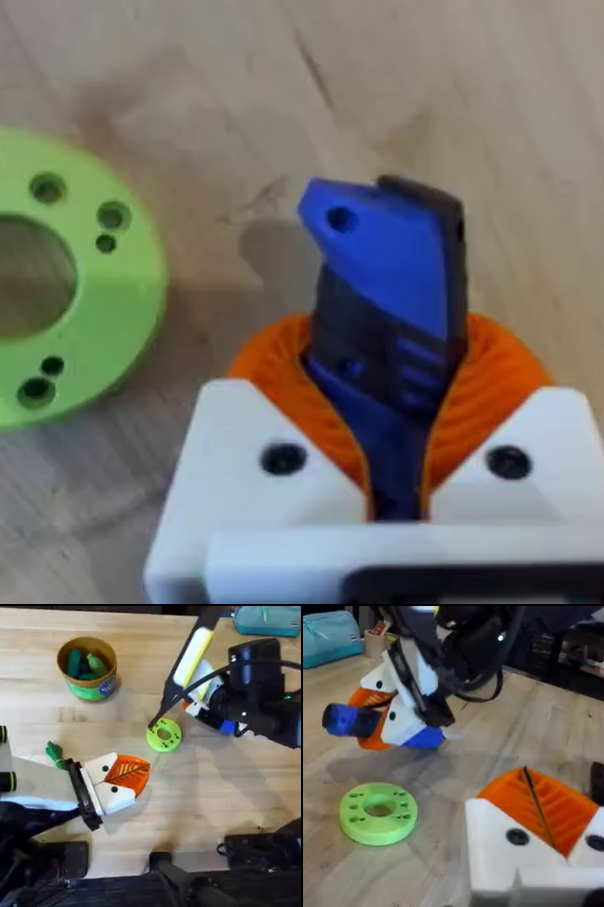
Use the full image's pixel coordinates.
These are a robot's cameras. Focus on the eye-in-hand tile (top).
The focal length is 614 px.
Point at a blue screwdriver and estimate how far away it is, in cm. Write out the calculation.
Position in the image: (388, 327)
Endpoints: (307, 349), (465, 347)
Apparent span = √((465 − 307)² + (349 − 347)²) = 158 px
Physical span ≈ 4.5 cm
Distance from the camera = focal length × physical span ÷ apparent span = 614 × 4.5 ÷ 158 = 17.5 cm
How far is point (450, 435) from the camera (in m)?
0.16
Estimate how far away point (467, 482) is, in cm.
13.6
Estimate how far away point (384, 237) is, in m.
0.16
